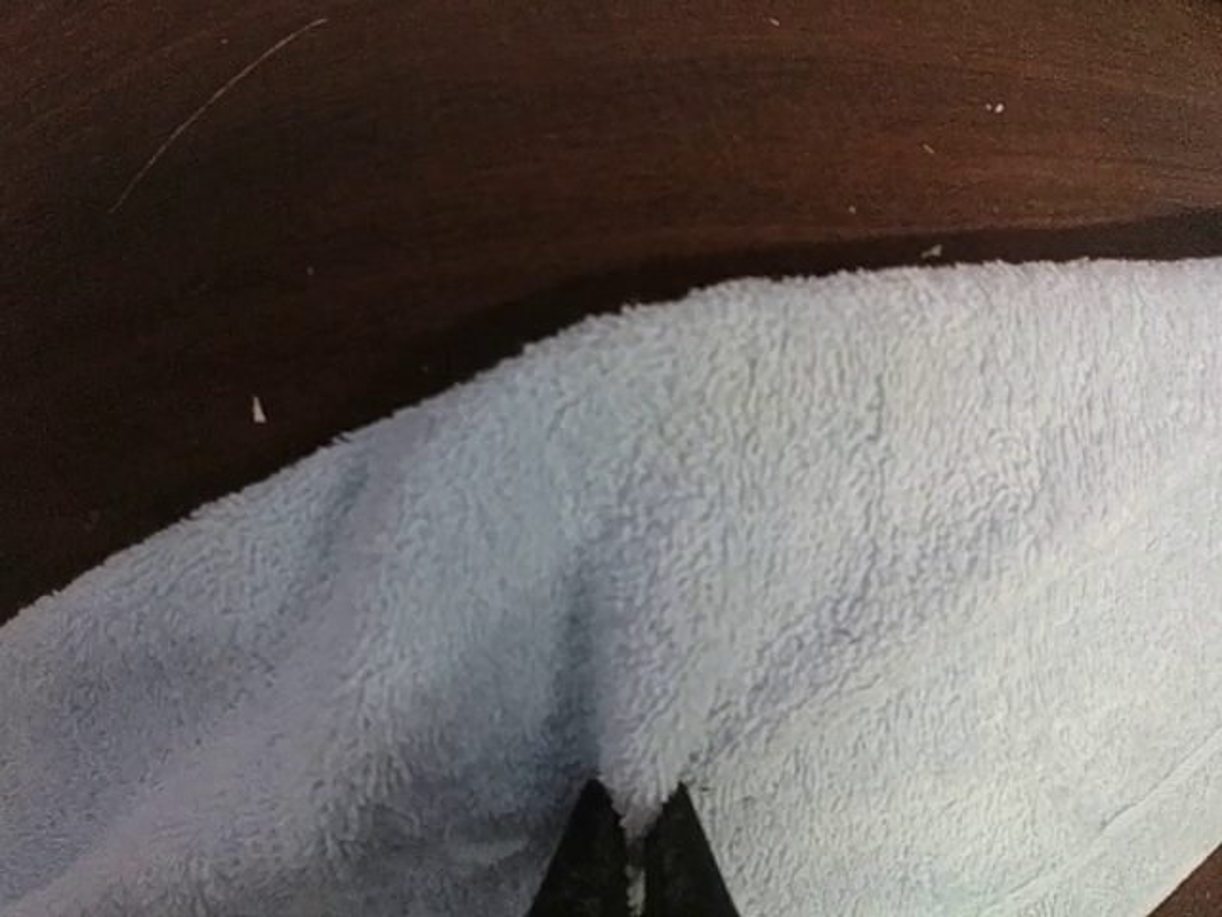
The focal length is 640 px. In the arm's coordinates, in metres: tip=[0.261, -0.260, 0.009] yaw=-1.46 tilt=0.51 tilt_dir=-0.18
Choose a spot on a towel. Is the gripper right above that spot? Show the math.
Towel: at (846, 553)
Spot straight below the gripper: (632, 807)
Offset right in the picture ≈ 0.032 m
Offset up in the picture ≈ 0.041 m
Picture right, in the arm's axes = (cos(yaw), sin(yaw)) = (cos(-1.46), sin(-1.46)) = (0.111, -0.994)
Picture up, in the arm's axes = (-sin(yaw), cos(yaw)) = (0.994, 0.111)
Move = offset right × picture right + offset up × picture up = 0.032 × (0.111, -0.994) + 0.041 × (0.994, 0.111) = (0.044, -0.027) m
New position = tip + move = (0.261, -0.260) + (0.044, -0.027) = (0.305, -0.287) m
Length of the move = √(0.044² + (-0.027)²) = 0.052 m
Lined up (within 0.02 m)? 0.052 ≥ 0.02, so no
